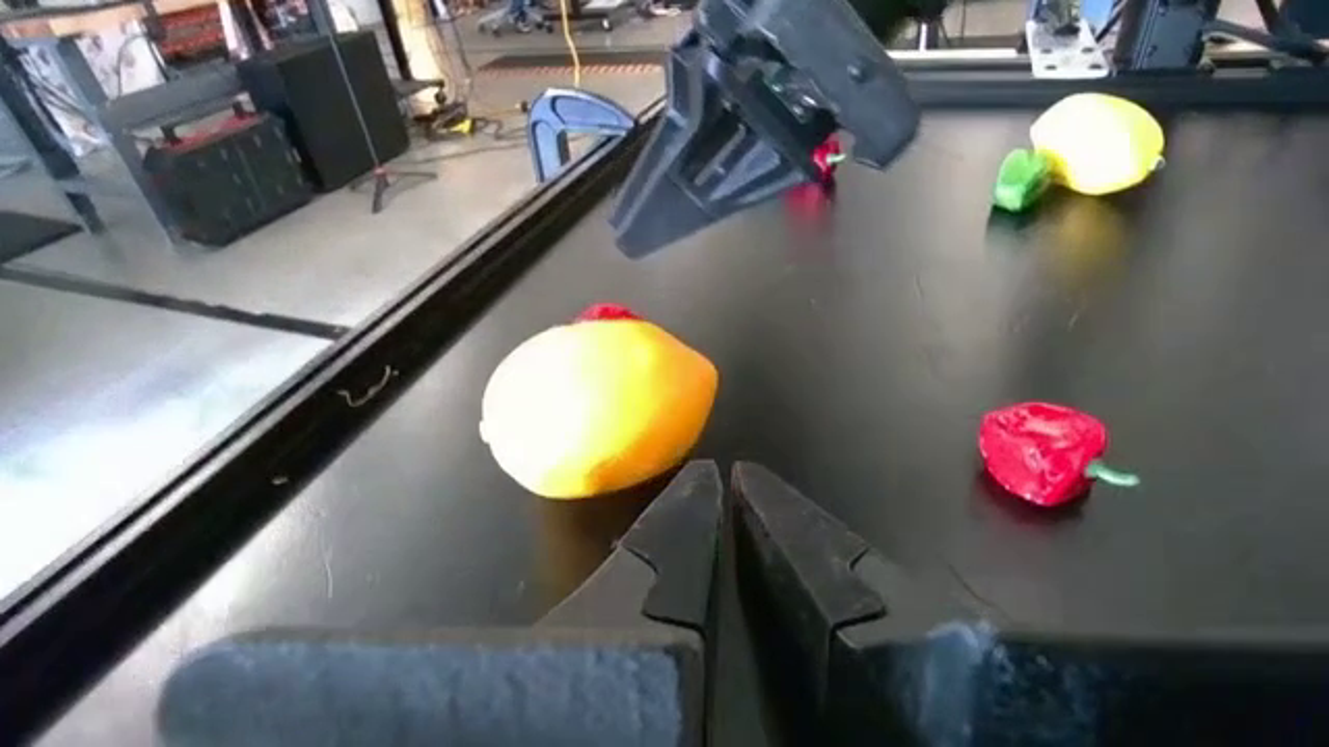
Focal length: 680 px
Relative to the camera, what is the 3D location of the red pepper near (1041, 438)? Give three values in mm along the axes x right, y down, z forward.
(116, 19, 209)
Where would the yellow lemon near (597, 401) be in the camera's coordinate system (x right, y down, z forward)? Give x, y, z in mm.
(-22, 7, 209)
